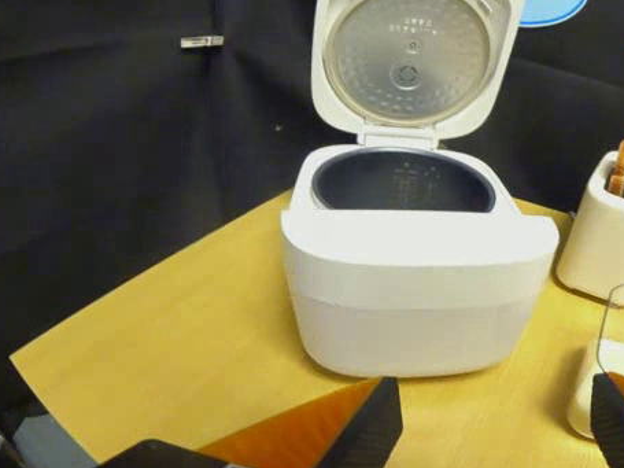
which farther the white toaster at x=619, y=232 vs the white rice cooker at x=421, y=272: The white toaster.
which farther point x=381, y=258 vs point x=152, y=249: Point x=152, y=249.
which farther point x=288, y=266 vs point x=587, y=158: Point x=587, y=158.
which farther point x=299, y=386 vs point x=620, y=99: Point x=620, y=99.
